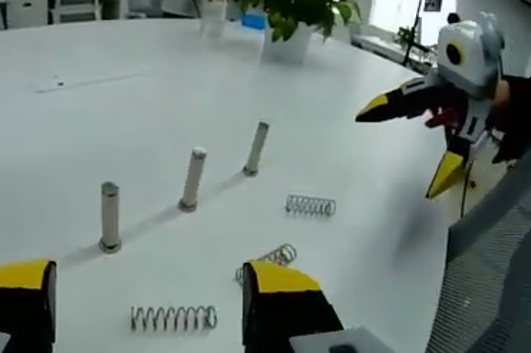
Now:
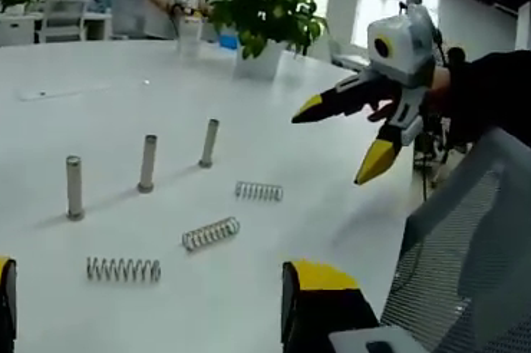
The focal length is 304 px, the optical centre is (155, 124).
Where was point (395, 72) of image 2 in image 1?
[462, 81]
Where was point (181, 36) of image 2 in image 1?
[204, 15]
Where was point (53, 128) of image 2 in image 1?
[76, 127]
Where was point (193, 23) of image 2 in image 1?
[216, 2]
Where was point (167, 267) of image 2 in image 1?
[222, 312]
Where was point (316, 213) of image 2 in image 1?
[367, 229]
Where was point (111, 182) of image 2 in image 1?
[149, 201]
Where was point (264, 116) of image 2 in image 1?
[299, 107]
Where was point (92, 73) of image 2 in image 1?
[113, 58]
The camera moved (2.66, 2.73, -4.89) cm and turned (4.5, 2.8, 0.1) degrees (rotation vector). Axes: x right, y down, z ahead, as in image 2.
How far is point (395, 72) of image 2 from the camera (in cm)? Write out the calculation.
Match in image 1: (462, 81)
Lens distortion: too large to triangulate
Depth by eye ~ 24.7 cm
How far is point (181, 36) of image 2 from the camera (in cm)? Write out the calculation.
Match in image 1: (204, 15)
Lens distortion: too large to triangulate
Depth by eye ~ 107.5 cm
